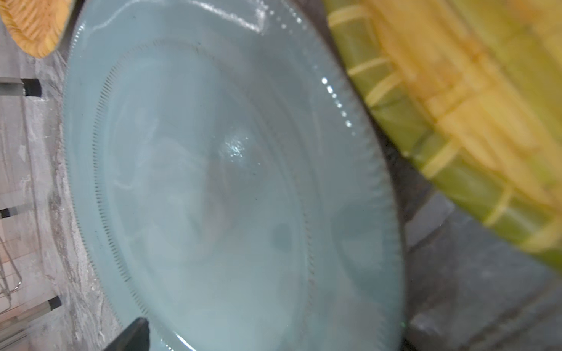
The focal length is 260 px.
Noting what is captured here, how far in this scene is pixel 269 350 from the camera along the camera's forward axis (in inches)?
4.59

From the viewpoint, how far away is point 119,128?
0.15 metres

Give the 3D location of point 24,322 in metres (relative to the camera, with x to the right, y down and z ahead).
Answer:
(-0.370, 0.198, 0.331)

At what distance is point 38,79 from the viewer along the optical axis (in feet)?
0.77

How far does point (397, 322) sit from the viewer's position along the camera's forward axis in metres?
0.08

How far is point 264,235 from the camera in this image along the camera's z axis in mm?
104

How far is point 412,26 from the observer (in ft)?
0.22

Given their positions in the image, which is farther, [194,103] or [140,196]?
[140,196]

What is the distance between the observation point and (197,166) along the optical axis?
0.384ft

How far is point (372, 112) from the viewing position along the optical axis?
0.07 m

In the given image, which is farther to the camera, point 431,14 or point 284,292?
point 284,292

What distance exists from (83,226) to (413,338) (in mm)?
239

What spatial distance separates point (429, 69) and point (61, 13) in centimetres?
19.5

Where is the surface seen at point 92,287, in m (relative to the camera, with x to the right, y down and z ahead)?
(-0.211, 0.117, 0.265)

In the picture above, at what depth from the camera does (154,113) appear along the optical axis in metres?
0.12

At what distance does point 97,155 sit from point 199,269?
0.11 metres

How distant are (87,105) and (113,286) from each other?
136mm

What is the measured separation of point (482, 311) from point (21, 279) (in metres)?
0.83

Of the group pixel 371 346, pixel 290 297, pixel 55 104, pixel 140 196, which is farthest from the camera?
pixel 55 104

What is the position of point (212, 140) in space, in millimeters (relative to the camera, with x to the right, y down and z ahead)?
(-30, -14, 108)

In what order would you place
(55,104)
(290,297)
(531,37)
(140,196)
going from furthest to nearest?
(55,104), (140,196), (290,297), (531,37)

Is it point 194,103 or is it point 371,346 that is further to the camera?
point 194,103
